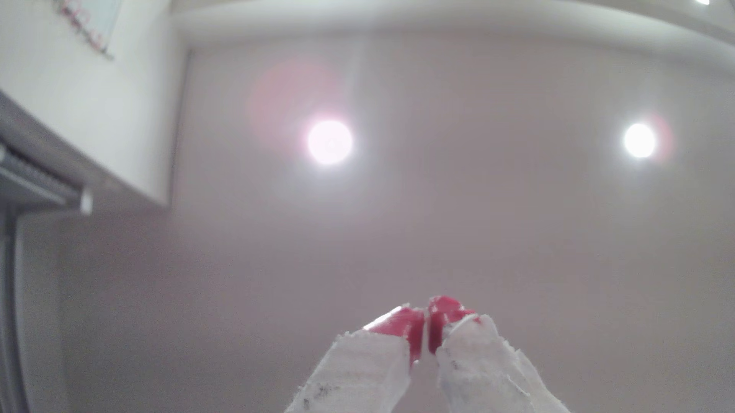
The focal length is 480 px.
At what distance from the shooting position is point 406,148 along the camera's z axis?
0.619 meters

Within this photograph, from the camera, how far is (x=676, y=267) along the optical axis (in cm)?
59.9

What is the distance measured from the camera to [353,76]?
63.0 cm

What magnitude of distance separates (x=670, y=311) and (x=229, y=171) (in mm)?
688

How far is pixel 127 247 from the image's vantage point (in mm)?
604

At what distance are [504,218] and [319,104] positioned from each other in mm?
291

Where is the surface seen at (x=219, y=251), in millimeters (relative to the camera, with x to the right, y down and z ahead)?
(-224, 47, 604)

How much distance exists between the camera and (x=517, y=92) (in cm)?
62.6

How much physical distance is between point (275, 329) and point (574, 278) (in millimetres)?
408

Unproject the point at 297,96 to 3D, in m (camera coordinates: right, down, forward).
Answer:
(-0.122, -0.166, 0.626)

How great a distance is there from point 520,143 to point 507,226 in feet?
0.383

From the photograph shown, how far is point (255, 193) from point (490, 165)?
1.033 ft

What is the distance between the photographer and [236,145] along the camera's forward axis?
619 mm

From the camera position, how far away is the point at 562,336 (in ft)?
1.936

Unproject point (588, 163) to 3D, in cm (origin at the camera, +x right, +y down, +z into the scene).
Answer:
(28.8, -7.6, 61.6)

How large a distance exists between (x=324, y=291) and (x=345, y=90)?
273 millimetres

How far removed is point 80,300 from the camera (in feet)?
1.938

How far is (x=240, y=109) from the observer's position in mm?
625
